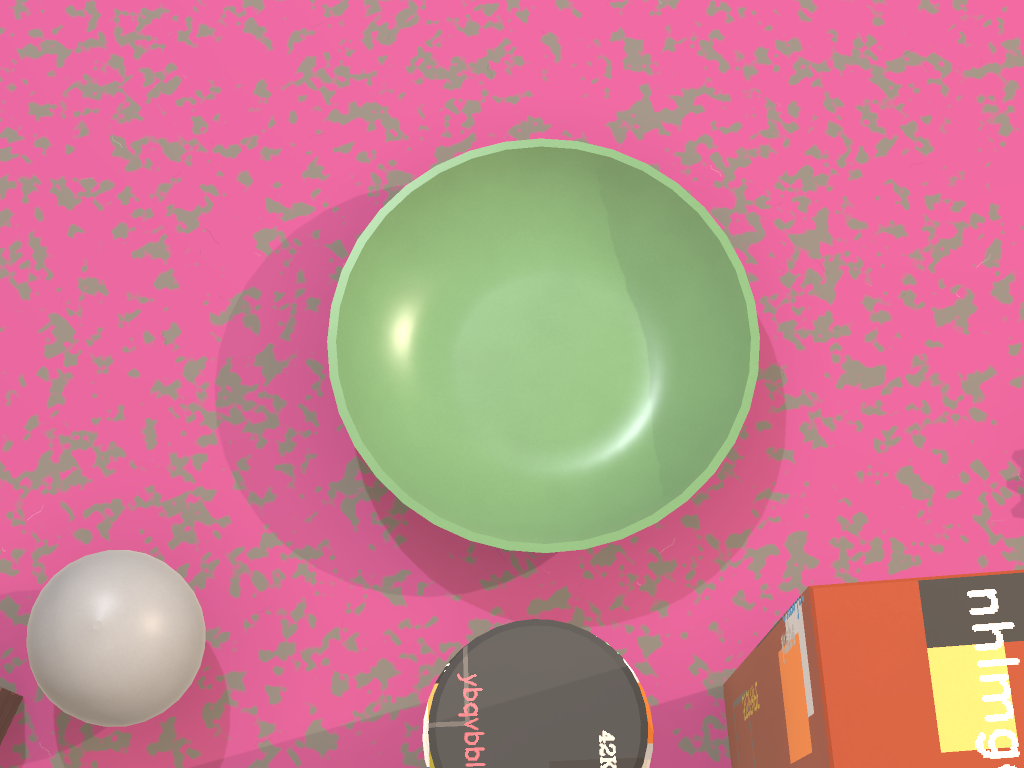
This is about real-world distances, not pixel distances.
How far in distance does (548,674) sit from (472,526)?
0.139 meters

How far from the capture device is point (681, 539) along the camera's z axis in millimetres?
645

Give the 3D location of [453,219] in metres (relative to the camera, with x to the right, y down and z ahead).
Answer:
(-0.021, -0.058, 0.662)

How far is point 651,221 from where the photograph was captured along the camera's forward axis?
65.9 centimetres

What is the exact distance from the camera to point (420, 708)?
0.631 metres

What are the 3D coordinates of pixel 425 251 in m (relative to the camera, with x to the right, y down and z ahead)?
(-0.030, -0.046, 0.661)

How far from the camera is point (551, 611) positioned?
639mm

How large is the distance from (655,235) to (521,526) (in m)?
0.114

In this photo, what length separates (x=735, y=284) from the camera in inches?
25.23

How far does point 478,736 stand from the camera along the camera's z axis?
0.483 metres

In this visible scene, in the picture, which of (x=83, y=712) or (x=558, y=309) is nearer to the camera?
(x=83, y=712)

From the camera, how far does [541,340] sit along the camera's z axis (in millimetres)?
661

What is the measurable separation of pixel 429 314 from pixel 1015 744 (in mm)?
296

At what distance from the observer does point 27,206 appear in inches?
26.78

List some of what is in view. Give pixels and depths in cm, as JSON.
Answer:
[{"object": "ball", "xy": [115, 638], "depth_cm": 58.2}]

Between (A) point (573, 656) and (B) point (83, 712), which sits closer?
(A) point (573, 656)

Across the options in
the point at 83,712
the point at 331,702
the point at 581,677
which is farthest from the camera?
the point at 331,702
